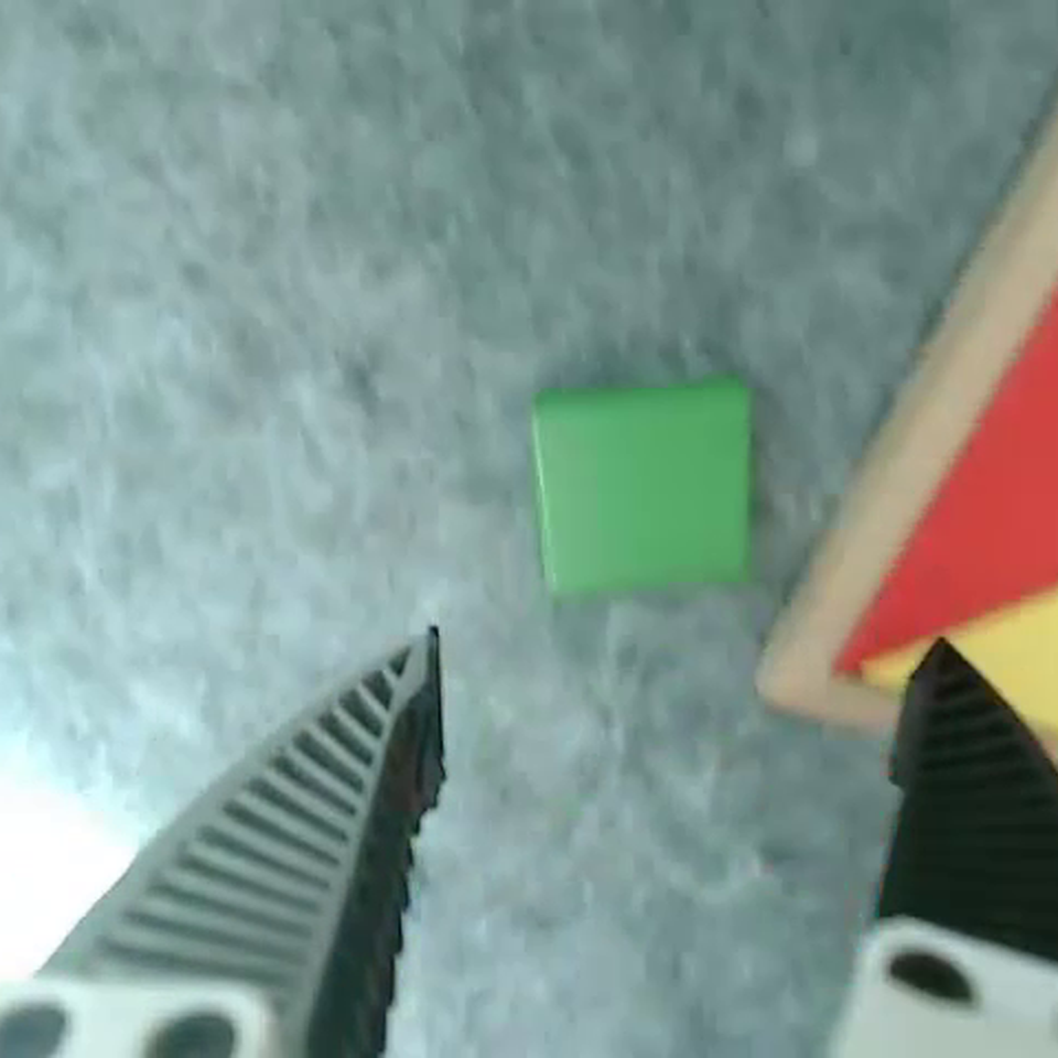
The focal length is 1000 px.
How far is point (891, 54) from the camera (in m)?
0.136
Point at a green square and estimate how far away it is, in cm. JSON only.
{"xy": [644, 483], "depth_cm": 15.8}
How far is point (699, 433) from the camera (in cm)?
15.4
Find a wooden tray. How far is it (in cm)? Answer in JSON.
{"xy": [955, 353], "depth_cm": 14.9}
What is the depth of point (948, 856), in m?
0.089
